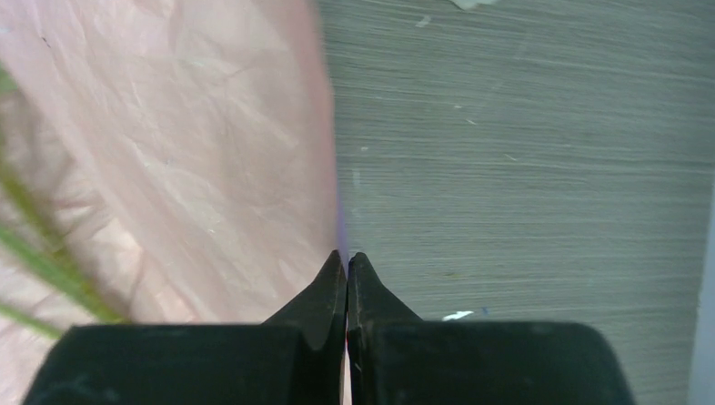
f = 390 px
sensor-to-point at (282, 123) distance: 29 cm
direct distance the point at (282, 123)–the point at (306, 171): 4 cm
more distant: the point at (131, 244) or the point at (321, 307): the point at (131, 244)
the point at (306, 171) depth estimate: 30 cm
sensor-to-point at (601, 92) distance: 36 cm
